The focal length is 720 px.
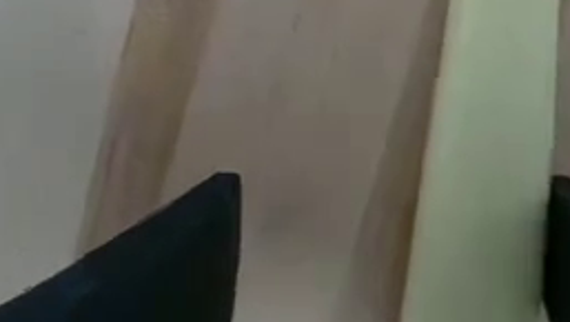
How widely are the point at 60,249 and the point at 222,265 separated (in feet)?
0.134

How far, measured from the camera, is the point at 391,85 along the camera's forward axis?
10.8 cm

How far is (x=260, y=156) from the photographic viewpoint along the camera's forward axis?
11.3 cm

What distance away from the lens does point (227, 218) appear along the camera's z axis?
0.312 ft

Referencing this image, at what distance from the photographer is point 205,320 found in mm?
88

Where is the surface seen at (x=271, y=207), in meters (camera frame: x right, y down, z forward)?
(-0.002, 0.007, 0.115)

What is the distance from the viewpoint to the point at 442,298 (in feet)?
0.340

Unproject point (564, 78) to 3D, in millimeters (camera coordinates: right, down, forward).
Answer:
(41, -12, 103)

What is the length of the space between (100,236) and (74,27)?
0.112 feet

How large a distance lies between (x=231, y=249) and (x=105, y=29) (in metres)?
0.041

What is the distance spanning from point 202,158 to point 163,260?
39mm

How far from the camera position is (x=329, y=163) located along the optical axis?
11.2 centimetres

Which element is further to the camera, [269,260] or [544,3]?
[269,260]

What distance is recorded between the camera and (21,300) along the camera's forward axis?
0.070 meters

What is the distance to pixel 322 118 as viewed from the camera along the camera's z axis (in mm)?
110

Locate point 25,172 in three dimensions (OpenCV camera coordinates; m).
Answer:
(-0.042, 0.002, 0.120)

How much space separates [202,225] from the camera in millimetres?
87

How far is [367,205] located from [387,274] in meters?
0.012
